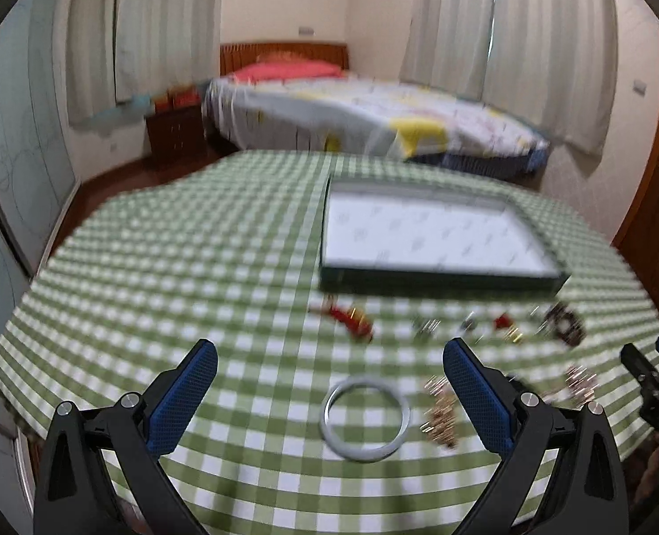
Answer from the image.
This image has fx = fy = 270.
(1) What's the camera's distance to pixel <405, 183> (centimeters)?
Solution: About 41.7 centimeters from the camera.
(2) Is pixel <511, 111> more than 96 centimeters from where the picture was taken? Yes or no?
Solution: yes
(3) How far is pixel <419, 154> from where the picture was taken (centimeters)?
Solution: Close to 67.1 centimeters.
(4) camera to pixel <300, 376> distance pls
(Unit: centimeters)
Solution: Its depth is about 21.0 centimeters.
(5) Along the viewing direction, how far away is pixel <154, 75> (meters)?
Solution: It's roughly 1.419 meters from the lens.
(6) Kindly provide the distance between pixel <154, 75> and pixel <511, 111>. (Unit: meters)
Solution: 2.631 meters or so.
